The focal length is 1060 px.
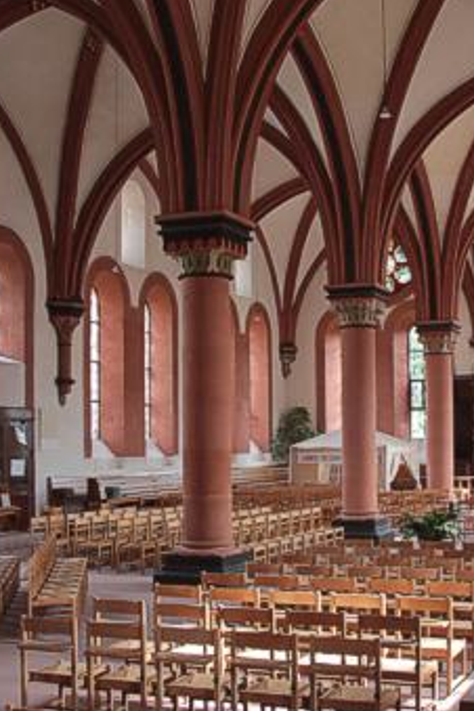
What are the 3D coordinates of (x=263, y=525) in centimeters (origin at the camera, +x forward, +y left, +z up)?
(1892, -47, -305)

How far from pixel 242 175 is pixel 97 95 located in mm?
9442

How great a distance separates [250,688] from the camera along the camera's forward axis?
738 centimetres

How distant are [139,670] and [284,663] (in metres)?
1.09

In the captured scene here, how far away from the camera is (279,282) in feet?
120

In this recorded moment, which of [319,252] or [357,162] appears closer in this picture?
[357,162]

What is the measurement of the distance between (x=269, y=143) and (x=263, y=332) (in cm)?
1102

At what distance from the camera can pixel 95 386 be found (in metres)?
28.6

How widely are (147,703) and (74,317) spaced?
17.9 meters

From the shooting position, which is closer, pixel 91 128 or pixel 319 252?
pixel 91 128

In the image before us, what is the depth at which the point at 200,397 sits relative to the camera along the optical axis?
571 inches

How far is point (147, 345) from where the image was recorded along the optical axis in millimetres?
31091

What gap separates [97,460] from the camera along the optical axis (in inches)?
1086

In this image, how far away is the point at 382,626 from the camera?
771cm

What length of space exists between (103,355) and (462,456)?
12973mm

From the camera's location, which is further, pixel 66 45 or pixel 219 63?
pixel 66 45

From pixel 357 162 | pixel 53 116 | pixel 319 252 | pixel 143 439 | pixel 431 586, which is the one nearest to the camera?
pixel 431 586

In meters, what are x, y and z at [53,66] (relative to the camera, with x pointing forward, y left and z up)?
(22.62, 3.82, 6.05)

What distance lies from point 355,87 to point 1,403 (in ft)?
35.4

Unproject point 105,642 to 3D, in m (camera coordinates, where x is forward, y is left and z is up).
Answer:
(10.28, 1.27, -2.79)

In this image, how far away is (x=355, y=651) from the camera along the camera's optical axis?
695 cm

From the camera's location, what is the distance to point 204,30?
14430mm

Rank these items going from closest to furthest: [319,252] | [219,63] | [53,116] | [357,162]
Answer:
[219,63]
[357,162]
[53,116]
[319,252]
